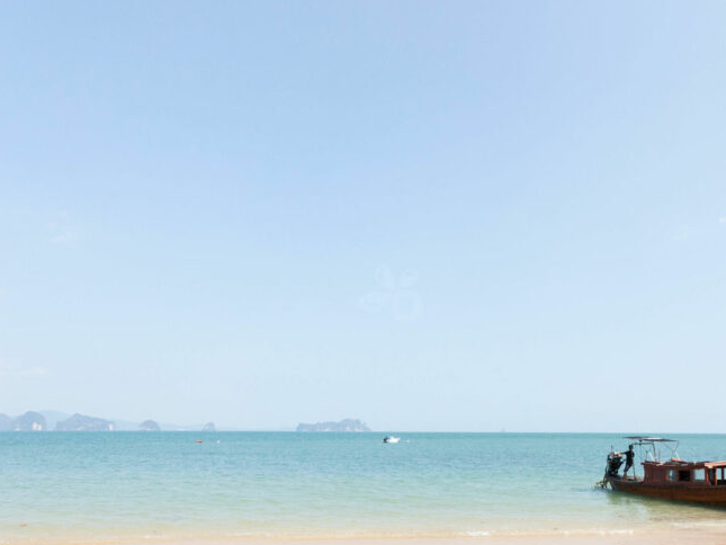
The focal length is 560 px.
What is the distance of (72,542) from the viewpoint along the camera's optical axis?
57.3ft

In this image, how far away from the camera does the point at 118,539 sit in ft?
58.1

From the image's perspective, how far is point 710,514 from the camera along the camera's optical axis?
2382cm

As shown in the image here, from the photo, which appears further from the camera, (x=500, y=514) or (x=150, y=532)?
(x=500, y=514)

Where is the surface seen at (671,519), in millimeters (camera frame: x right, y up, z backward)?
(12865, -10440, -22053)

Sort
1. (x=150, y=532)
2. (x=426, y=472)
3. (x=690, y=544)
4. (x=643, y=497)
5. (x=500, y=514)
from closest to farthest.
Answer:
(x=690, y=544) → (x=150, y=532) → (x=500, y=514) → (x=643, y=497) → (x=426, y=472)

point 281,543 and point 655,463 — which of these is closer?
point 281,543

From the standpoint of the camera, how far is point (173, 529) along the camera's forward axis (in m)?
19.5

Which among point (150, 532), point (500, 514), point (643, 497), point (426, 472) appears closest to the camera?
point (150, 532)

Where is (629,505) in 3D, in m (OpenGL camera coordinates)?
(13.32, -11.76, -26.51)

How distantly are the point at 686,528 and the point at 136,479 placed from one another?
116ft

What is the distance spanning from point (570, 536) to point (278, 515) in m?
11.6

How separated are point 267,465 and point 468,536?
4380cm

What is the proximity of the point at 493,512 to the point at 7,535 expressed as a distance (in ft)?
58.9

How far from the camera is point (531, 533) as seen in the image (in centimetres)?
1829

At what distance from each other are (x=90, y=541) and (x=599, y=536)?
16.3 metres

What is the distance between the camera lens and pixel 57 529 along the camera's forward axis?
1964cm

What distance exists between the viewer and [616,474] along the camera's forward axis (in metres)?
34.1

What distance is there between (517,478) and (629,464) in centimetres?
978

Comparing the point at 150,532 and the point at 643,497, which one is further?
the point at 643,497

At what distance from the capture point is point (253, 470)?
2001 inches

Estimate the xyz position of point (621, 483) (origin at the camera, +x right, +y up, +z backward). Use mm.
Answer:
(15409, -12753, -31686)

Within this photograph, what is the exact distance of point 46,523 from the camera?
20935mm
